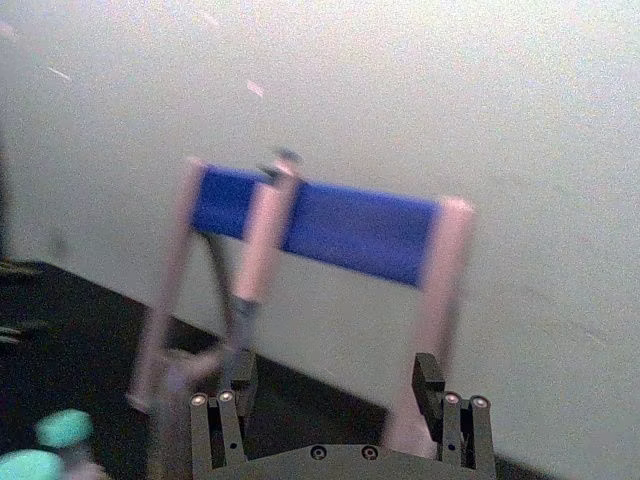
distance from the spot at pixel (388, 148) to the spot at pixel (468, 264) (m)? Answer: I'd say 0.151 m.
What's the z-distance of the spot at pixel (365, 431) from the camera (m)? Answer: Looks like 0.435 m.
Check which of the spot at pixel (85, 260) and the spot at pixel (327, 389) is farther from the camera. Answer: The spot at pixel (85, 260) is the farther one.
